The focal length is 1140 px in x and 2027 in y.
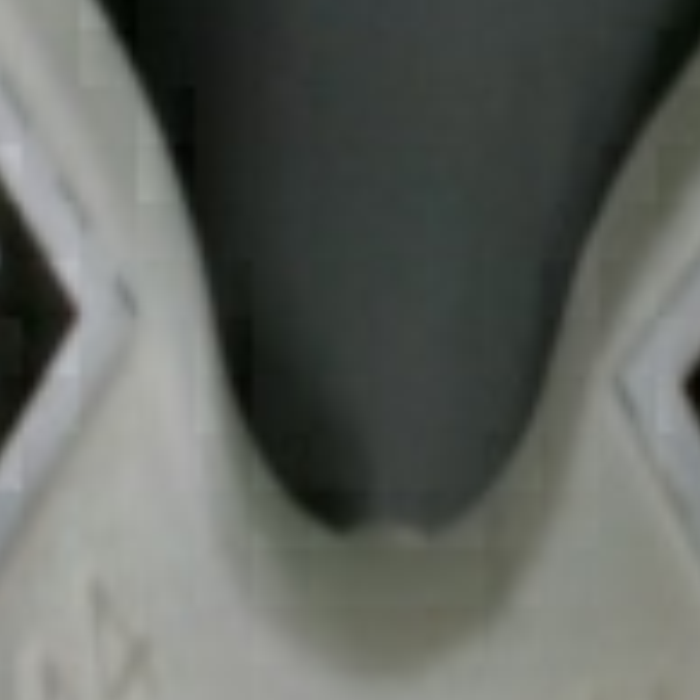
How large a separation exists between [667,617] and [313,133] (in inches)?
1.96

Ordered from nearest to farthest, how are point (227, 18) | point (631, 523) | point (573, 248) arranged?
point (631, 523) → point (227, 18) → point (573, 248)

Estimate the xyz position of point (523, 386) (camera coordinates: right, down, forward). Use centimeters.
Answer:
(1.9, 0.2, 12.5)

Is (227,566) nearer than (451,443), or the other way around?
(227,566)

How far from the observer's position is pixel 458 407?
0.121 metres

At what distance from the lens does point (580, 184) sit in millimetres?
124

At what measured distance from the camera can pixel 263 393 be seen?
11.1 centimetres

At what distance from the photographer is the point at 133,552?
73 mm

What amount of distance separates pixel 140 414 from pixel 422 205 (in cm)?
5.0

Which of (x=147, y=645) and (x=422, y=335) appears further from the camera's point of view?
(x=422, y=335)

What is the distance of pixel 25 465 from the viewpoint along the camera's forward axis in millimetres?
72

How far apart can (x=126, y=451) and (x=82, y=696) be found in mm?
10

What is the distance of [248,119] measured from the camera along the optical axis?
10.6cm

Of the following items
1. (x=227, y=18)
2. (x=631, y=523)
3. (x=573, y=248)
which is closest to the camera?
(x=631, y=523)

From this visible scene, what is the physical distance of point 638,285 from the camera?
0.222 feet

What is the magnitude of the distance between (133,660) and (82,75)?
0.021 metres

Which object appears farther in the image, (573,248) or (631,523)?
(573,248)

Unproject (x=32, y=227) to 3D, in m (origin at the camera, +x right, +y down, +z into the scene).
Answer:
(-0.020, -0.004, 0.070)

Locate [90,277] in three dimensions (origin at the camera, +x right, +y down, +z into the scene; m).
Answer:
(-0.016, -0.003, 0.070)

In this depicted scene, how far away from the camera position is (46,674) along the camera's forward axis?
0.244ft

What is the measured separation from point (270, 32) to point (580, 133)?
1.45 inches

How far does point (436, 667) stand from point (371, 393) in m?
0.045

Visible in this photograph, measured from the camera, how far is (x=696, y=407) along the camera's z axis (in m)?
0.068
